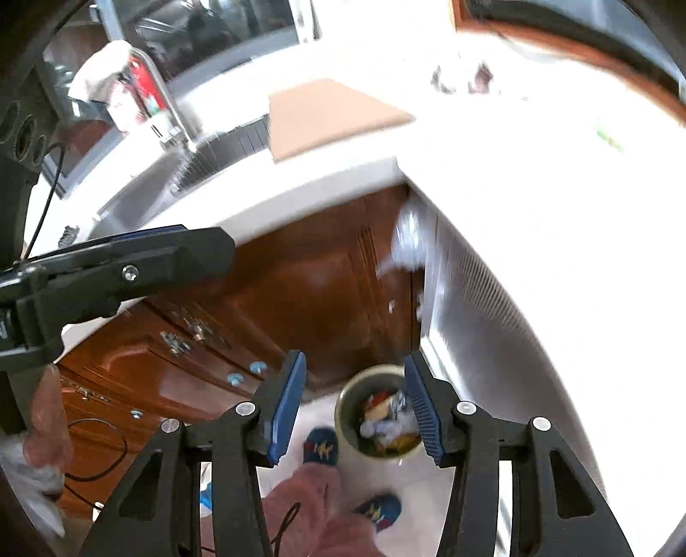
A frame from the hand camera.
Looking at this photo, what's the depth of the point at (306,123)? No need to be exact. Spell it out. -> eleven inches
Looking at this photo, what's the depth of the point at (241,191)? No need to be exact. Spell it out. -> nine inches
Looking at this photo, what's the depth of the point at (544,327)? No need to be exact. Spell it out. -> four inches
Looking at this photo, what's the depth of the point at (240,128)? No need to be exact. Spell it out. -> nineteen inches
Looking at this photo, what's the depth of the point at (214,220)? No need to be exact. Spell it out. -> nine inches
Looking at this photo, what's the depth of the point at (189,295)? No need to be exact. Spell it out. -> twelve inches
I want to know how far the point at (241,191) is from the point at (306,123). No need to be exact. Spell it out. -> five inches
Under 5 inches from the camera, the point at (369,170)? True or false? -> false
